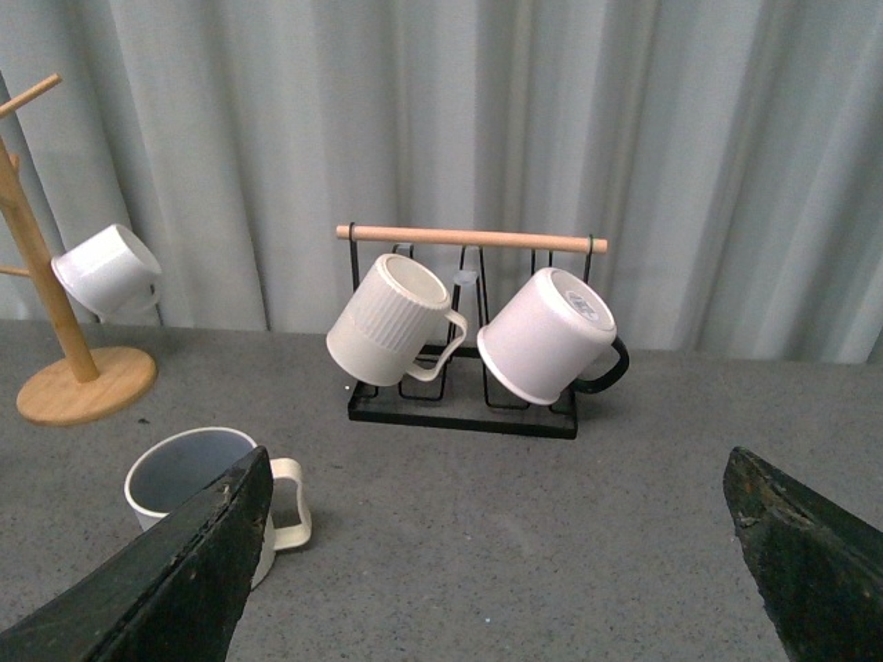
The real width of the small white cup at x=556, y=324 is roughly 11 cm.
In terms of distance to the camera, between the small white cup at x=556, y=324 and the wooden mug tree at x=84, y=386 the larger belongs to the wooden mug tree.
